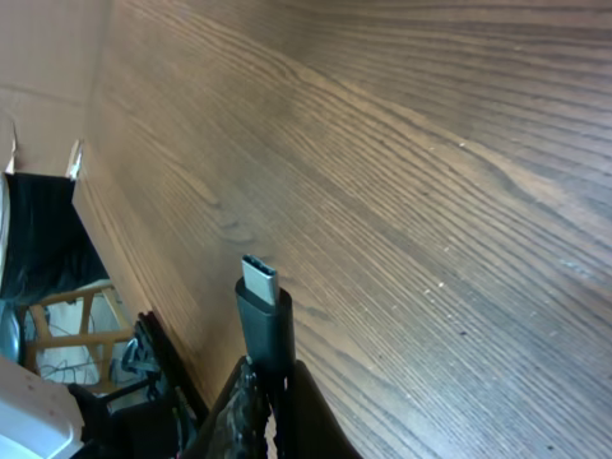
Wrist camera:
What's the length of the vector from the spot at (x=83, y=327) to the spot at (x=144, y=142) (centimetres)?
about 191.8 centimeters
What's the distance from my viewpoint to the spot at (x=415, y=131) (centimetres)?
about 28.0 centimeters
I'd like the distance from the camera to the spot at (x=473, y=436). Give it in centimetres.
about 25.1 centimeters
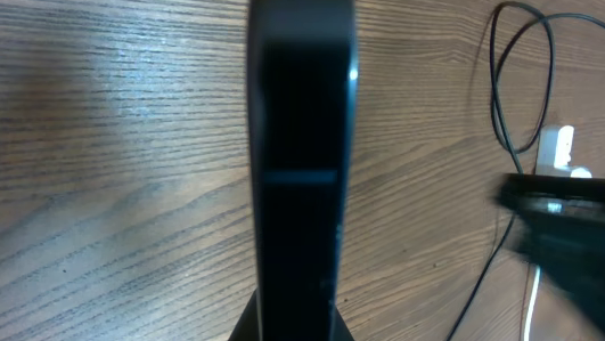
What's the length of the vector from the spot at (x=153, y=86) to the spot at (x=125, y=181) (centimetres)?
about 5.6 centimeters
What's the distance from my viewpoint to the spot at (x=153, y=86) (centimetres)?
about 20.9 centimeters
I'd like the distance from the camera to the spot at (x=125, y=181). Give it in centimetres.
about 20.9 centimeters
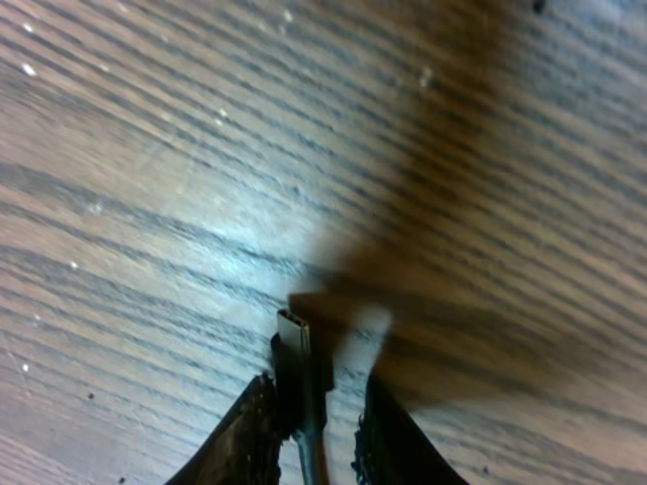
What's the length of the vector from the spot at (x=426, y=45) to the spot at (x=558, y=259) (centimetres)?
about 4.1 centimeters
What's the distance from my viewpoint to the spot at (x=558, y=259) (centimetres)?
about 7.2 centimeters
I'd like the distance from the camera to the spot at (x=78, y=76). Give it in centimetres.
about 7.6 centimeters
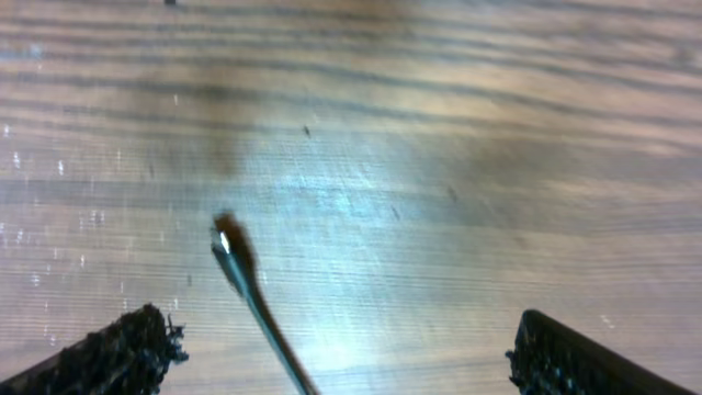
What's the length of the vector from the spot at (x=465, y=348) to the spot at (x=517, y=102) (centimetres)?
about 12.7 centimeters
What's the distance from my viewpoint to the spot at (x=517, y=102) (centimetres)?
about 10.9 centimeters
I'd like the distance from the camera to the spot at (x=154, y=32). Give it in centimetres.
about 9.5 centimeters
